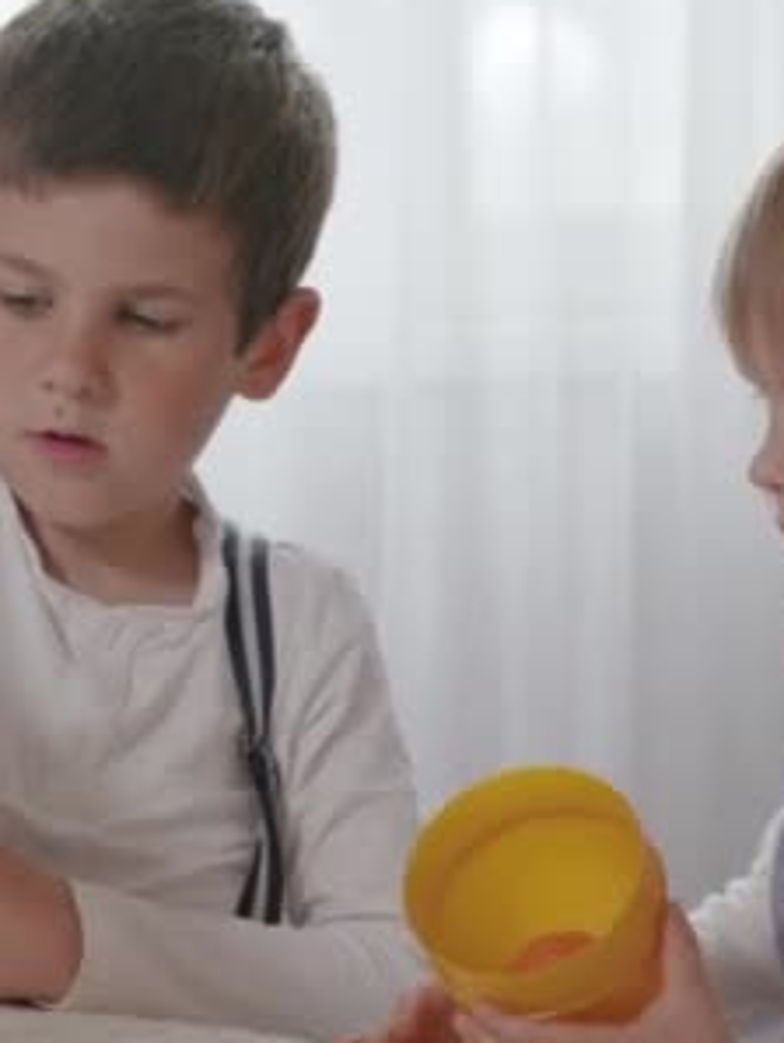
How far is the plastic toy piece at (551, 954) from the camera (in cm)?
118.8
